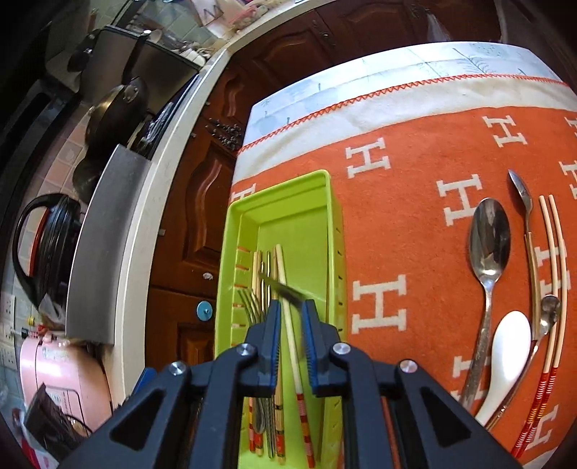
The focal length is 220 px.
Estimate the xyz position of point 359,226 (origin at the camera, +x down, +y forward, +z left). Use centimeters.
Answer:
(-2.1, 19.5, -6.4)

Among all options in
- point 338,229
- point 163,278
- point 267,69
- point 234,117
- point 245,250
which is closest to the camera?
point 338,229

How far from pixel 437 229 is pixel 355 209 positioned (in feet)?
0.266

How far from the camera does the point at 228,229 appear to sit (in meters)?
0.225

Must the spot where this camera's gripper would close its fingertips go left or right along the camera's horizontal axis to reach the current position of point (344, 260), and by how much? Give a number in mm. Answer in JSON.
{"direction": "right", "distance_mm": 48}

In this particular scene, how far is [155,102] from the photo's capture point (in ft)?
2.109

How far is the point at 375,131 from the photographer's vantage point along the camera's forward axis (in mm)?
211

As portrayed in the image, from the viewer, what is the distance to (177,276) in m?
0.349

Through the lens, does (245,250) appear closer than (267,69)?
Yes

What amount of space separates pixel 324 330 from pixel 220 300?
0.134 metres

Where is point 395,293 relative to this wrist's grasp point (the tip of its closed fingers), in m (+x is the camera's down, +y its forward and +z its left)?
(-0.001, 0.031, -0.084)

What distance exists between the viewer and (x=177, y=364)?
0.066 meters

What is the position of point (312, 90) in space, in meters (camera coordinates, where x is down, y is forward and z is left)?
(-0.269, 0.305, -0.039)

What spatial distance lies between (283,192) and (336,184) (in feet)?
0.193

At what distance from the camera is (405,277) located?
0.522 feet

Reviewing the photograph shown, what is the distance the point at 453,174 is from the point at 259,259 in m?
0.219

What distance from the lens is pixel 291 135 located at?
0.934 feet

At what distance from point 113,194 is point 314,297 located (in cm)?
37.0

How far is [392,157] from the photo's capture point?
192 millimetres

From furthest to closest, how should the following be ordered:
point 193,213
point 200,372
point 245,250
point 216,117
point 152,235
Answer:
point 216,117, point 193,213, point 152,235, point 245,250, point 200,372

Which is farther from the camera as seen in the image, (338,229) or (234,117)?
(234,117)

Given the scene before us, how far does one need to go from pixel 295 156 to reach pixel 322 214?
101 mm

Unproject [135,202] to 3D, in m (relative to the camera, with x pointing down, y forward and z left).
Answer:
(-0.084, 0.326, 0.281)

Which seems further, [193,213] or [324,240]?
[193,213]

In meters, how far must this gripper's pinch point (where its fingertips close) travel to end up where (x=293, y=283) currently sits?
0.085

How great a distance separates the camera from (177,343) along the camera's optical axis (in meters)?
0.319

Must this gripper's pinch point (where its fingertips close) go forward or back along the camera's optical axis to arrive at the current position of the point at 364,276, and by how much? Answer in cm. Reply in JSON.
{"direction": "forward", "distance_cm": 5.0}
